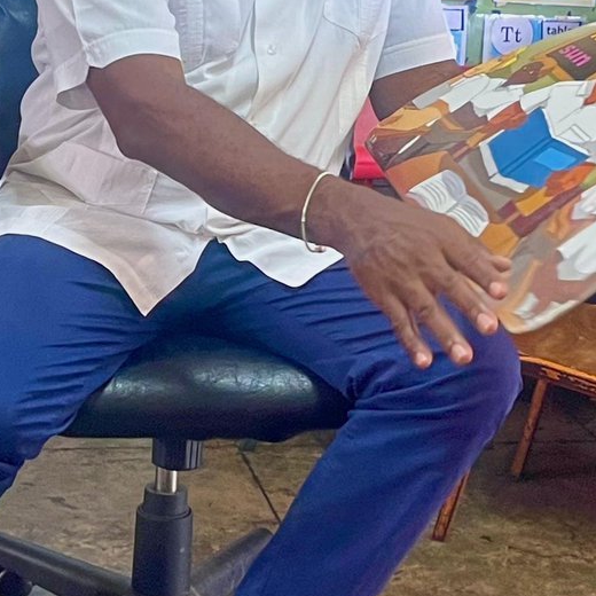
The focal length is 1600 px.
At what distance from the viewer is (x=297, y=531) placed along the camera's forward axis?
1722 mm

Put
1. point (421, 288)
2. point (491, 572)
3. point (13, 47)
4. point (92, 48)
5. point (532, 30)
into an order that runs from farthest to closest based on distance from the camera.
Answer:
point (532, 30), point (491, 572), point (13, 47), point (92, 48), point (421, 288)

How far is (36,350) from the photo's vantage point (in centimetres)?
172

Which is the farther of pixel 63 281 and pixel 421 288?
pixel 63 281

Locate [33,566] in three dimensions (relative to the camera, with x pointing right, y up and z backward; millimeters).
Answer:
(-366, -372, -2238)

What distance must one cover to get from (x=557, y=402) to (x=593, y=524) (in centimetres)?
63

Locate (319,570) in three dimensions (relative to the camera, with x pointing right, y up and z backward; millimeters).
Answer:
(20, -282, -1716)

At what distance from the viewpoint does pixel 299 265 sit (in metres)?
1.88

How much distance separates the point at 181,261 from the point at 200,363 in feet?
0.44

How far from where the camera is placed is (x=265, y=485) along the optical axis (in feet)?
9.34

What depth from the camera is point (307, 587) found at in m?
1.72

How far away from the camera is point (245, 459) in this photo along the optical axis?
9.72ft

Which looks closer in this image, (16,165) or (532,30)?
(16,165)

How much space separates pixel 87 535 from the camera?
2582mm

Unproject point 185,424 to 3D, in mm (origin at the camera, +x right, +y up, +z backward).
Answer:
(-125, -139, -1782)

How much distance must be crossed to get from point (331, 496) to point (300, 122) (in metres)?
0.47

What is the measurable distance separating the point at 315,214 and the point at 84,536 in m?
1.17

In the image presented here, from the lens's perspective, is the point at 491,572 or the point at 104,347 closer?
the point at 104,347

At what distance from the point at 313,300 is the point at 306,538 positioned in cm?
28

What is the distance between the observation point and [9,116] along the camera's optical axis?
6.77 feet

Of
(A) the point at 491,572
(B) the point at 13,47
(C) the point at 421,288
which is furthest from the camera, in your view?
(A) the point at 491,572

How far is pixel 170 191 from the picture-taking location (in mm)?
1870

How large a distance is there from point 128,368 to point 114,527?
0.89 meters
